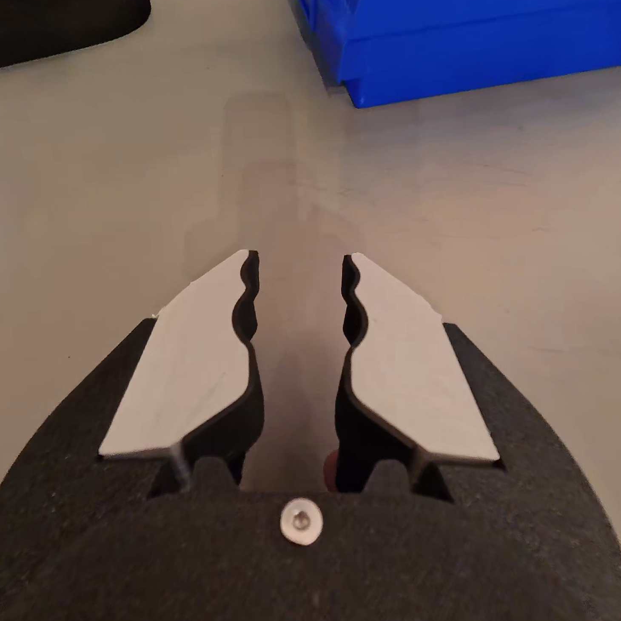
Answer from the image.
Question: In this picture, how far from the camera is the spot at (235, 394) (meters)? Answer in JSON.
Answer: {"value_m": 0.072}

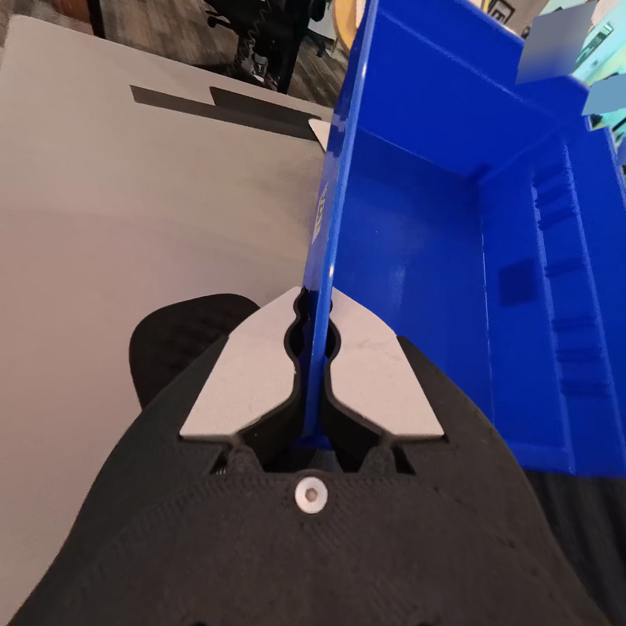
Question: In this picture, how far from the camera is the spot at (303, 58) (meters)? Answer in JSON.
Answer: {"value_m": 3.137}

